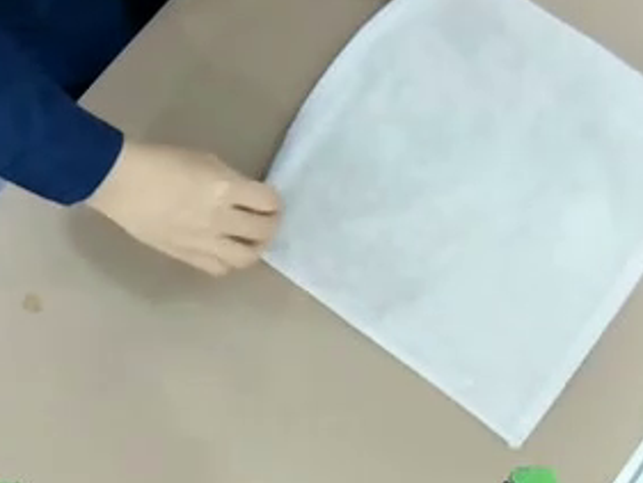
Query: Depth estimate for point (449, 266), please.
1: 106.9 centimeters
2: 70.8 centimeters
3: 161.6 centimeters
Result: 2
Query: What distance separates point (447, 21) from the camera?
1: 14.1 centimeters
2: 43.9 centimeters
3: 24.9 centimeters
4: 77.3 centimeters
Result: 4
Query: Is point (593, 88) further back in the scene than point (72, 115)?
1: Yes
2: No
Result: 1
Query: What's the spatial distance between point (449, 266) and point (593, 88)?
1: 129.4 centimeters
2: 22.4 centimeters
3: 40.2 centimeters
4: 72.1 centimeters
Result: 2
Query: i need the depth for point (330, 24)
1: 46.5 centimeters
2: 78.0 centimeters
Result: 2
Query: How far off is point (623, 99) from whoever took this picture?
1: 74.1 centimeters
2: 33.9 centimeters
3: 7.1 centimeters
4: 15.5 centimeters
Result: 1
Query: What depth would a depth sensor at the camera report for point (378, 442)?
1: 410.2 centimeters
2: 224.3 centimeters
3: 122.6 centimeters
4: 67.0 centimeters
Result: 4
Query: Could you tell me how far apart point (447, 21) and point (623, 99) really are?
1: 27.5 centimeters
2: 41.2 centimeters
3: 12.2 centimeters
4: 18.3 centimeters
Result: 4
